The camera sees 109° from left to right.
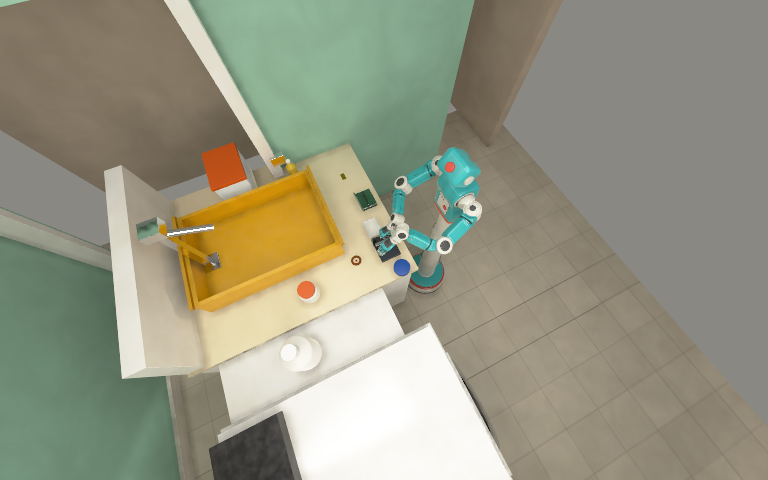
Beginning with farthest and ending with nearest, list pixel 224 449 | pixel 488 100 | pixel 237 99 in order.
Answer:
pixel 488 100 > pixel 237 99 > pixel 224 449

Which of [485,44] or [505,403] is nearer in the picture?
[505,403]

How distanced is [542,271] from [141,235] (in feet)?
10.383

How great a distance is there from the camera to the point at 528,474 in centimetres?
216.0

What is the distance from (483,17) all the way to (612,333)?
3.243 m

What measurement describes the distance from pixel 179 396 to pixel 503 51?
168.75 inches

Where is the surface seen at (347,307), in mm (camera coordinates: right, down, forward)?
(-234, 432, 1773)

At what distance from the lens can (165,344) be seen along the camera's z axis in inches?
54.61

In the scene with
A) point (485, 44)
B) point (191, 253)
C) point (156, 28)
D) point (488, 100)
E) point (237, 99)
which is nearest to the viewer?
point (237, 99)

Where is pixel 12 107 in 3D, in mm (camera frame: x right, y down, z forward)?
(-2817, -1005, 2099)

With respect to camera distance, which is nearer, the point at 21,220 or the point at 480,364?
the point at 21,220

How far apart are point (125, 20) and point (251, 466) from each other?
2982 mm

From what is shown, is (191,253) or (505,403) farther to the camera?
(505,403)

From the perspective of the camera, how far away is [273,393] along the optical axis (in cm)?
158.5

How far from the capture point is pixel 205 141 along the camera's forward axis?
3002mm

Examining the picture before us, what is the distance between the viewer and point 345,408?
1473 mm

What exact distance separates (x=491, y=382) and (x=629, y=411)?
44.77 inches

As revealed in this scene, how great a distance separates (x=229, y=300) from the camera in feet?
5.567

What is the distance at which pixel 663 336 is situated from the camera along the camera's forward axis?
8.358ft

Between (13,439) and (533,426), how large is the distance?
321.3 cm

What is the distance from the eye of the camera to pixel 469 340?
2557 millimetres

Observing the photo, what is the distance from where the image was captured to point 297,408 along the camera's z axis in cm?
147.6

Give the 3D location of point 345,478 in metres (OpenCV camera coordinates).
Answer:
(-0.188, 1.168, 1.355)
